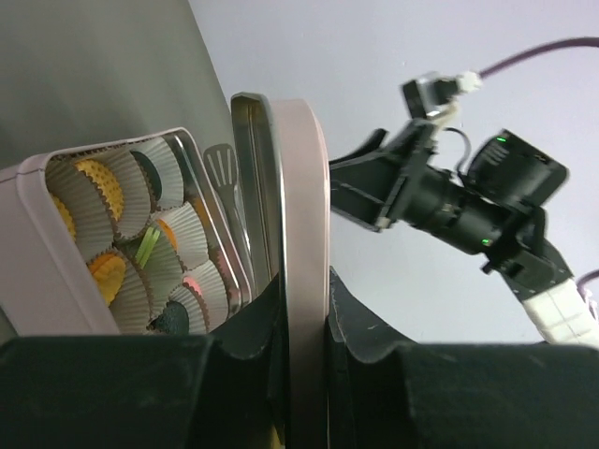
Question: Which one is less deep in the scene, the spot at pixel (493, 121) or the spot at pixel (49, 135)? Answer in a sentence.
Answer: The spot at pixel (49, 135) sits closer.

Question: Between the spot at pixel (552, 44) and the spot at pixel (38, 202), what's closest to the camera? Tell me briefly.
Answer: The spot at pixel (38, 202), by the look of it.

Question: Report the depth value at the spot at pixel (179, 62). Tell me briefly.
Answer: 48.8 cm or so.

